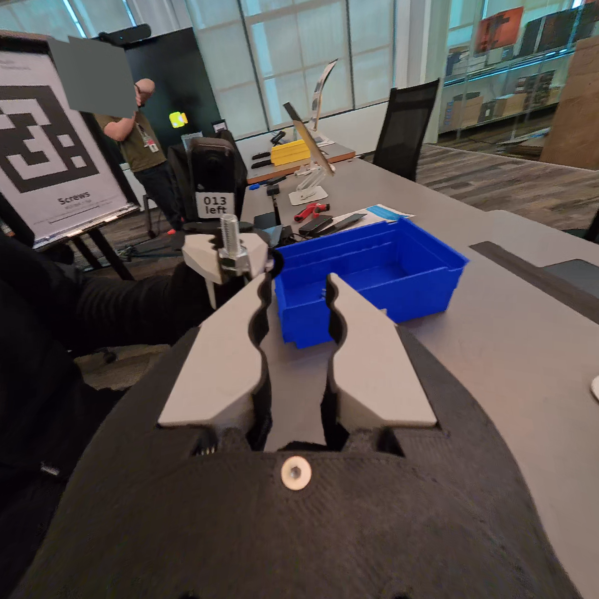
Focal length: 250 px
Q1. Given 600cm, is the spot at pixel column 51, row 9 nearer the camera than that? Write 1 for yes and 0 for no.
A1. 1

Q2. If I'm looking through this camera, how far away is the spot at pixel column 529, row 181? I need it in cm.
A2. ~240.8cm

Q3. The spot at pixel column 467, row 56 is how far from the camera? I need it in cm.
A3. ~384.1cm

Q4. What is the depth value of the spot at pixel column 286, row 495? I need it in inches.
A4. ~1.8in

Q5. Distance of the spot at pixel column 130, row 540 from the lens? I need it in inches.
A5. ~1.6in

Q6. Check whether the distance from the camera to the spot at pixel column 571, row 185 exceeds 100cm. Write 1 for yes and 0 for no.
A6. 1

